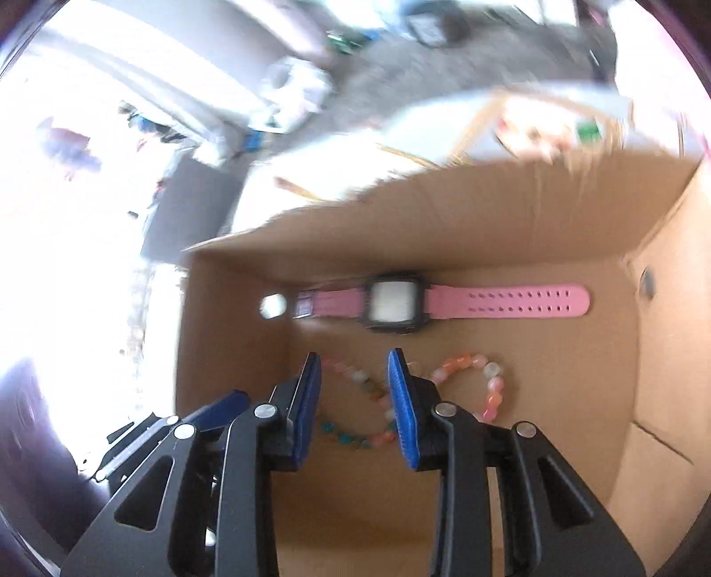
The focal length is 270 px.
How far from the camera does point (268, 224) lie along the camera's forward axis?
152 mm

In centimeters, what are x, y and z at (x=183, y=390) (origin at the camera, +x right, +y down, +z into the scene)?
(-13.2, 7.8, 17.2)

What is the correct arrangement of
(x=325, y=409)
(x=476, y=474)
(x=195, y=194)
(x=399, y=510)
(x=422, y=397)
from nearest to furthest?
1. (x=476, y=474)
2. (x=422, y=397)
3. (x=399, y=510)
4. (x=325, y=409)
5. (x=195, y=194)

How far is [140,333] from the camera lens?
73.43 inches

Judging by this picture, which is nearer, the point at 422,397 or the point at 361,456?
the point at 422,397

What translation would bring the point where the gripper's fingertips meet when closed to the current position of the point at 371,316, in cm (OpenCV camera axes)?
(1.3, -1.5, 8.9)

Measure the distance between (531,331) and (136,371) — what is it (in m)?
2.69

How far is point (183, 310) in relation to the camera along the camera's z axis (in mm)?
178

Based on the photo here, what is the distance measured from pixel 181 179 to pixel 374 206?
1.42 metres

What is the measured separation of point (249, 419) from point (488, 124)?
309mm

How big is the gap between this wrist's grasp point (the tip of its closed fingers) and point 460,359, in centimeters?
10.5

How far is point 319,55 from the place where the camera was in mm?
1201

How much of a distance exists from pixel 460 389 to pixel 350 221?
152mm

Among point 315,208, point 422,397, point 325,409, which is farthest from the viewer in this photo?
point 325,409

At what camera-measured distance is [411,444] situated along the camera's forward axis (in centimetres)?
7.3

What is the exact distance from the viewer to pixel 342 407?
247 millimetres

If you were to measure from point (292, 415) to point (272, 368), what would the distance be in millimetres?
186

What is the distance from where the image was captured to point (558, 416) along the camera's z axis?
5.74 inches

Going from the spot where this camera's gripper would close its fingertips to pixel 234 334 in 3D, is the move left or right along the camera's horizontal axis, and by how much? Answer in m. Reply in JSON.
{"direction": "left", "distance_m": 0.105}

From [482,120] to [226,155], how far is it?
1701 mm

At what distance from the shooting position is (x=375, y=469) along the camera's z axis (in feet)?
0.70

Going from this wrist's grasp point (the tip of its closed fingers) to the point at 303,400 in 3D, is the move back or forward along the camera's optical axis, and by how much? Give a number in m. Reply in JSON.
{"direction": "back", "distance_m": 0.035}

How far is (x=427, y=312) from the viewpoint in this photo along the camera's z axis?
205 mm

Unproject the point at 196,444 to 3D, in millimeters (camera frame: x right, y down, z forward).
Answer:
(-51, 50, 68)

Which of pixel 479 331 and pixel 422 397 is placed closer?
pixel 422 397

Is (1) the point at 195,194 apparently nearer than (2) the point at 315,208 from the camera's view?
No

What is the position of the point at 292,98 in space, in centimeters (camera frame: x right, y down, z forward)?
(-32.8, -102.0, 117.4)
